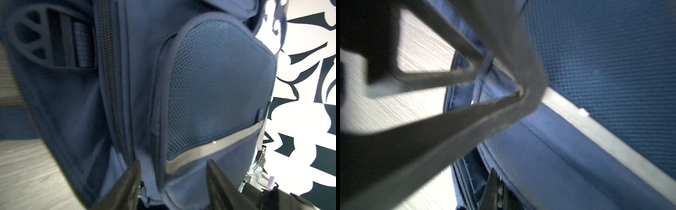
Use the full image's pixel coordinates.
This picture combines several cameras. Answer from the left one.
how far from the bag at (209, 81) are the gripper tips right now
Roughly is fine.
approx. 3 inches
